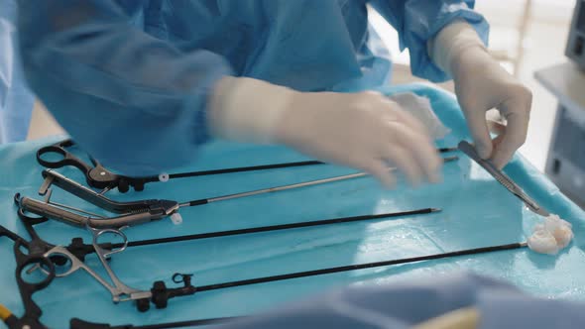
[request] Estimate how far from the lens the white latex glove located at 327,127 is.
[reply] 90.1 centimeters.
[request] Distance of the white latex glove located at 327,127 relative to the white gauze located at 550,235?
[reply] 29.5 centimeters.
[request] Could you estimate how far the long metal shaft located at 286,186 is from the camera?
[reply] 113.1 centimeters.
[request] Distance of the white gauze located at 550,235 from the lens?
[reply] 104.1 centimeters.
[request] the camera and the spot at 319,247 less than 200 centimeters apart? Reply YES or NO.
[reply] YES.
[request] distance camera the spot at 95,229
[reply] 103.1 centimeters.
